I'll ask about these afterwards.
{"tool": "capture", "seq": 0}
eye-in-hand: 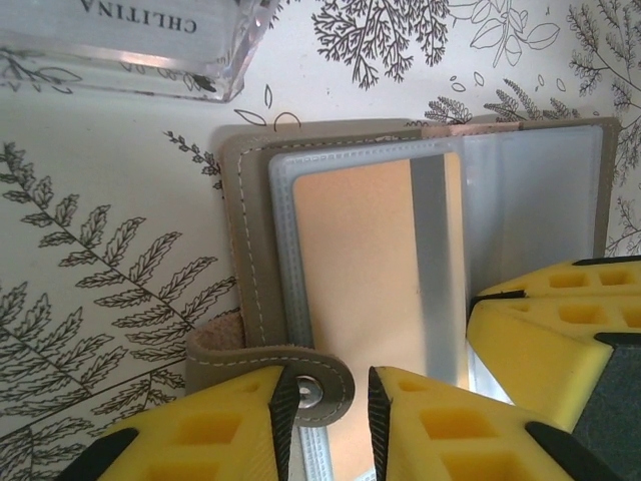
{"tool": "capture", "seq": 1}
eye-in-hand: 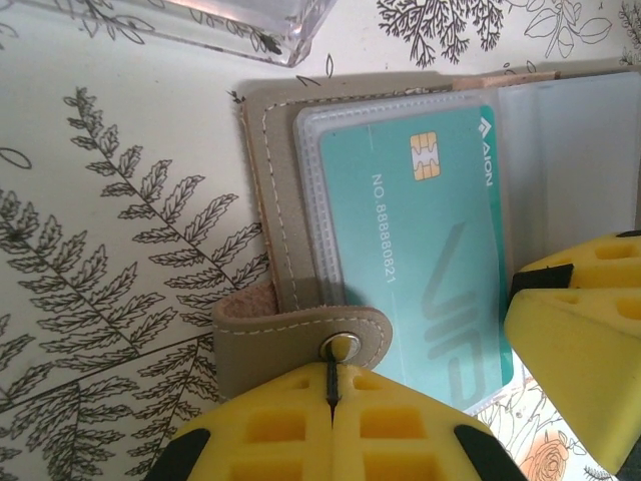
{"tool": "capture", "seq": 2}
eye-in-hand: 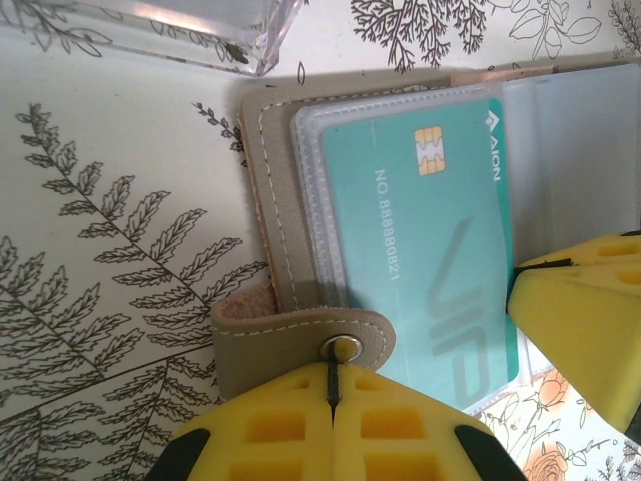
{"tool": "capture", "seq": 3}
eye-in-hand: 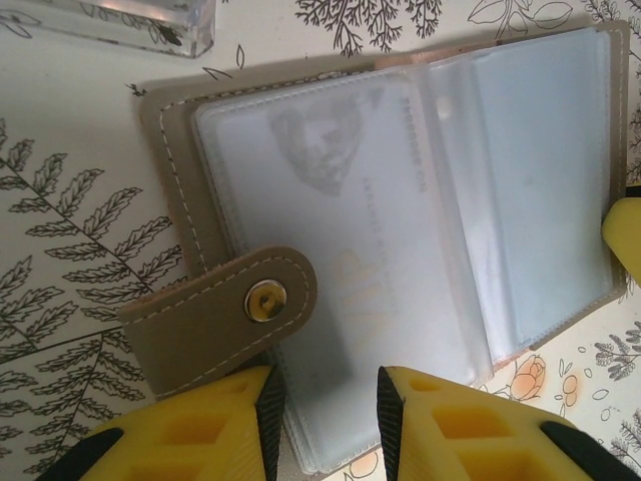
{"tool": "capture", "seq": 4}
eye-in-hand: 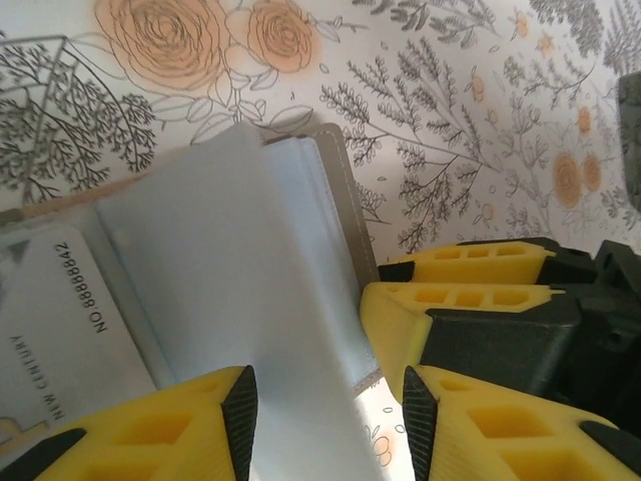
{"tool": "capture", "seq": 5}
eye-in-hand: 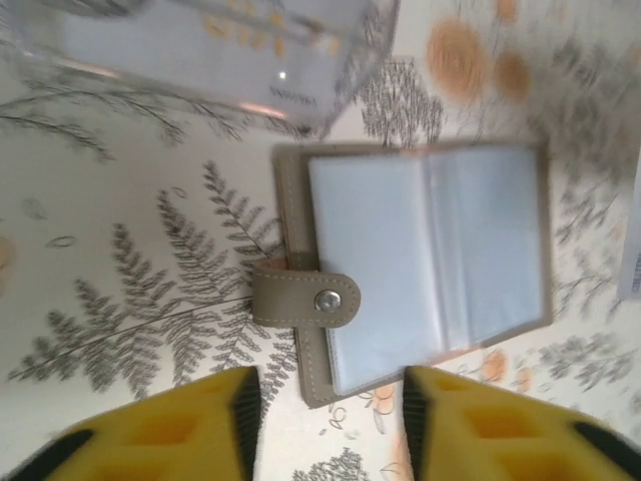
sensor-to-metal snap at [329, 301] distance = 144 millimeters.
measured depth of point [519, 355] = 219 millimeters.
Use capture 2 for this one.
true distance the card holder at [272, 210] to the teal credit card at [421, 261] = 40 millimeters.
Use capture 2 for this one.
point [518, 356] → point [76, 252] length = 123 millimeters.
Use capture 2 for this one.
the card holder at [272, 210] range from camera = 85 millimeters.
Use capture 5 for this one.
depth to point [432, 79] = 191 millimeters.
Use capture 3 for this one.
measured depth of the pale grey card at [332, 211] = 94 millimeters.
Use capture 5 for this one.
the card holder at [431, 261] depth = 178 millimeters.
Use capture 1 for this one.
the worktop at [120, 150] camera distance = 73 millimeters.
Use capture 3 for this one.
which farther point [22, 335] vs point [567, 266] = Point [567, 266].
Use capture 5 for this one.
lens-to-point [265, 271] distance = 139 millimeters.
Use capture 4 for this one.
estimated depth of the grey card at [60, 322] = 97 millimeters.
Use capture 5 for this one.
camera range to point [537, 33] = 228 millimeters.
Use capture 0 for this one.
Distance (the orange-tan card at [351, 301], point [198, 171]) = 48 millimeters.
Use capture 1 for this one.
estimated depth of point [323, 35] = 90 millimeters.
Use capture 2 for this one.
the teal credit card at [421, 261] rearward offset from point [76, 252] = 27 millimeters.
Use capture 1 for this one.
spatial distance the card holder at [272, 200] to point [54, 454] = 65 millimeters.
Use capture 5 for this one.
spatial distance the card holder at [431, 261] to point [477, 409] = 114 millimeters.
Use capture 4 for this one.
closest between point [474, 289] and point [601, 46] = Point [474, 289].
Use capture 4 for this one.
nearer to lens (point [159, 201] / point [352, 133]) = Point [159, 201].
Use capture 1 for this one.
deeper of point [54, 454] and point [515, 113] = Point [515, 113].
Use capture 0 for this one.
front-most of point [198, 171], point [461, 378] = Point [198, 171].
